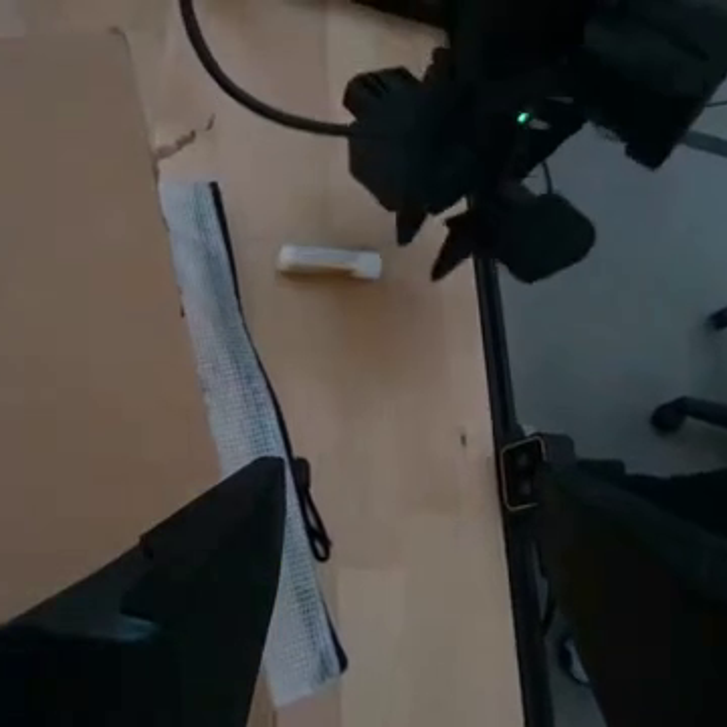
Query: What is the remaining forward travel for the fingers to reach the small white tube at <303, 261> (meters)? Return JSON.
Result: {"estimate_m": 0.365}
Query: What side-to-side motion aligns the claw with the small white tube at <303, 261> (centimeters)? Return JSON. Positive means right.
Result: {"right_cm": -4.6}
